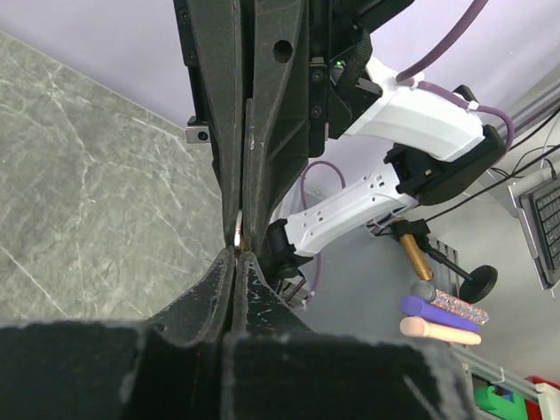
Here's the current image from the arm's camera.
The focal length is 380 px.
Now determine: the surface at (x=28, y=308) or the surface at (x=401, y=120), which is farther from the camera?
A: the surface at (x=28, y=308)
B: the surface at (x=401, y=120)
Answer:
A: the surface at (x=28, y=308)
Distance from the surface at (x=35, y=305) to the surface at (x=353, y=322)?
A: 15.4 cm
B: 57.1 cm
C: 29.7 cm
D: 8.0 cm
Answer:
B: 57.1 cm
What's the camera depth reading for the surface at (x=35, y=305)?
A: 89.0 cm
B: 52.0 cm
C: 30.4 cm
Answer:
B: 52.0 cm
is the surface at (x=353, y=322) closer than 35 cm to the camera
A: Yes
B: No
Answer:
B: No
